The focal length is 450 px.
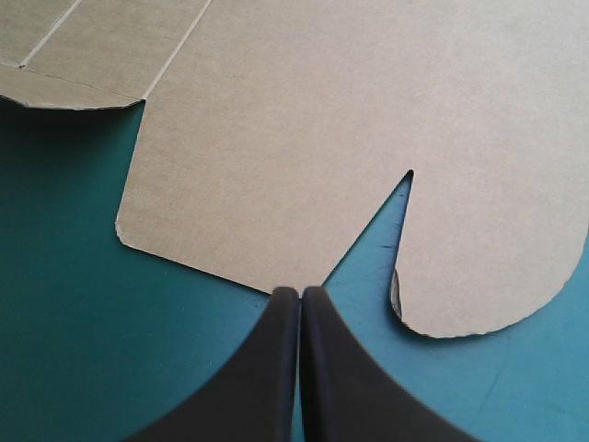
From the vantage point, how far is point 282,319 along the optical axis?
0.098 m

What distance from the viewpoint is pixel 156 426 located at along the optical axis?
0.061m

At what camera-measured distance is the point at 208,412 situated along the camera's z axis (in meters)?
0.065

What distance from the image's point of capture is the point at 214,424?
0.062 meters

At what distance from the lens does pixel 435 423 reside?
2.52 inches

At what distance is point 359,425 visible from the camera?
0.205 ft

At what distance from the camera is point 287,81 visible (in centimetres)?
27.0

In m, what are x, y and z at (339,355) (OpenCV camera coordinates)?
(0.008, 0.029, 0.084)

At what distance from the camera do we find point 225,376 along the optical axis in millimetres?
77

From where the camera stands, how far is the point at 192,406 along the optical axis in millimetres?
67
